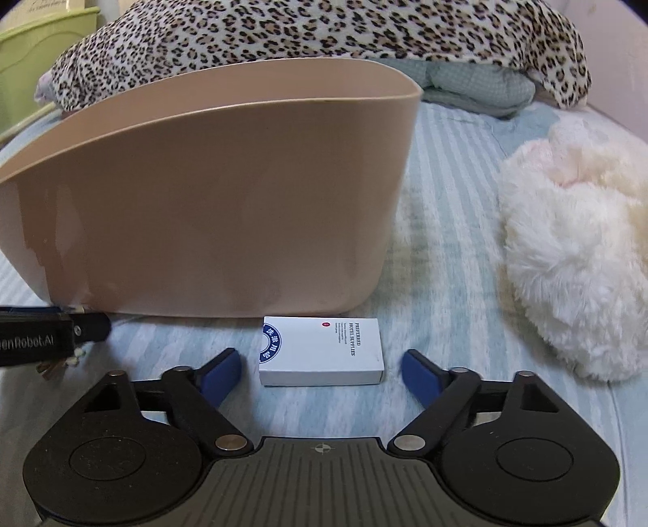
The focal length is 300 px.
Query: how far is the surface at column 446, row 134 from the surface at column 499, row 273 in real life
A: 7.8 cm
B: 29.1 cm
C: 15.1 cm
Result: B
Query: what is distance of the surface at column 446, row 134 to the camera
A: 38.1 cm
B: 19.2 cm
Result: A
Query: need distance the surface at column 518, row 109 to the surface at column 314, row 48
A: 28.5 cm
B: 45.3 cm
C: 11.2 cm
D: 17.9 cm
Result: B
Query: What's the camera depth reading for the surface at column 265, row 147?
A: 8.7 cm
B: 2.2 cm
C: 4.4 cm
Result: A
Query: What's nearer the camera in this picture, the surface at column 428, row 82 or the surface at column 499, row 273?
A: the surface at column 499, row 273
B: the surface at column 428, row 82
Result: A
